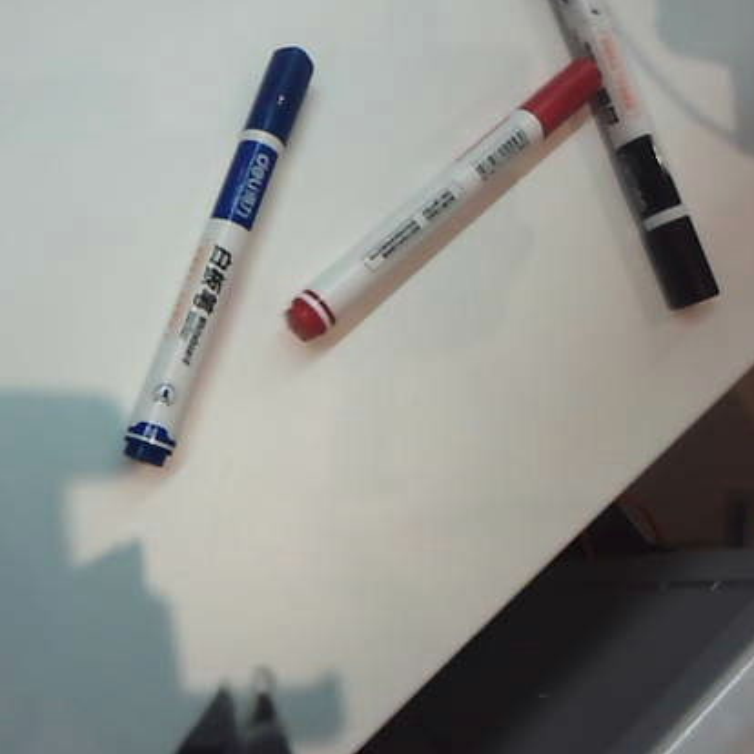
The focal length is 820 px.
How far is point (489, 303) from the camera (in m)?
0.292
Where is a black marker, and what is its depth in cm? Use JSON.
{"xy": [672, 241], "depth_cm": 30.1}
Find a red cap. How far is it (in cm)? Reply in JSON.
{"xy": [563, 95], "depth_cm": 29.6}
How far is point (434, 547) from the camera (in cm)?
27.6
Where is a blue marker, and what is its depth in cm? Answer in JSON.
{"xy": [153, 427], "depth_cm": 24.8}
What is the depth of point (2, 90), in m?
0.267
